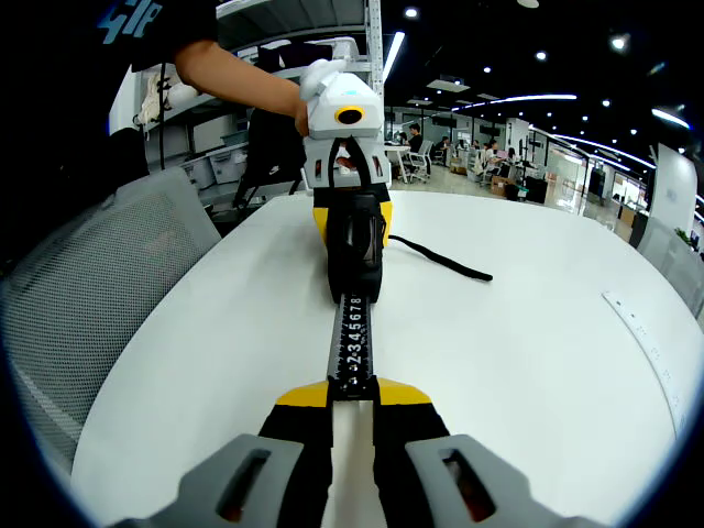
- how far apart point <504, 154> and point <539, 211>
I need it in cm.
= 508.7
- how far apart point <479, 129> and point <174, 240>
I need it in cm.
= 650.5
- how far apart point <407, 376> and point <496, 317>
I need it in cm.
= 10.5
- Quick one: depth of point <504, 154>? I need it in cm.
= 394.5
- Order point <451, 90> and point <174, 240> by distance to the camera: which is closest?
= point <174, 240>
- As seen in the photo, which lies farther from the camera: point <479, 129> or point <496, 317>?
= point <479, 129>
